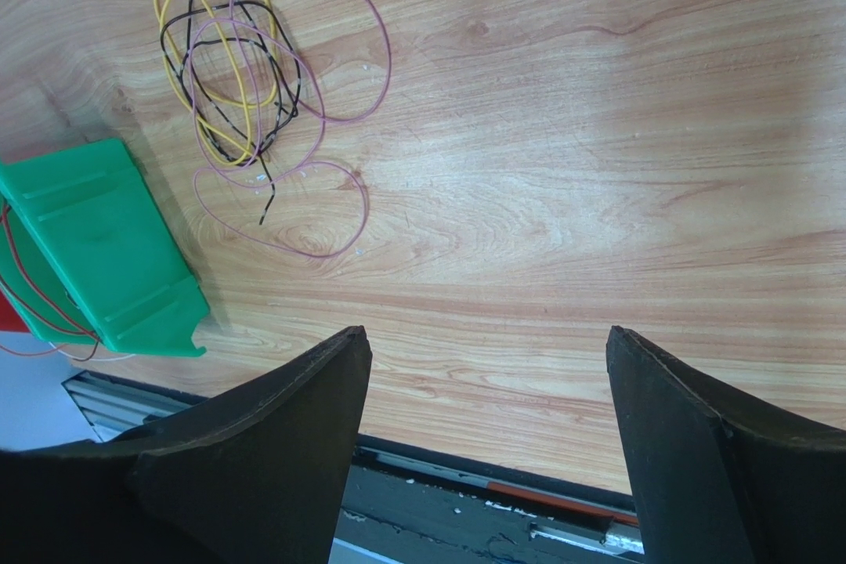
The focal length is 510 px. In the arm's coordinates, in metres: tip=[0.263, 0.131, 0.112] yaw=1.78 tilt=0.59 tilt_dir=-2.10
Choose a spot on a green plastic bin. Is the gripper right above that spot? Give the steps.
Green plastic bin: pixel (103, 261)
Spot straight below the gripper: (586, 223)
Error right in the image ≈ -0.321 m
Error up in the image ≈ -0.063 m
Image right, in the arm's axes = (cos(yaw), sin(yaw)) = (cos(1.78), sin(1.78)) = (-0.208, 0.978)
Image up, in the arm's axes = (-sin(yaw), cos(yaw)) = (-0.978, -0.208)
Move = error right × image right + error up × image up = -0.321 × (-0.208, 0.978) + (-0.063) × (-0.978, -0.208) = (0.128, -0.301) m
Goal = tip + move = (0.263, 0.131) + (0.128, -0.301) = (0.391, -0.170) m
Length of the move = √(0.128² + (-0.301)²) = 0.327 m
Lined up (within 0.02 m)? 0.327 ≥ 0.02, so no
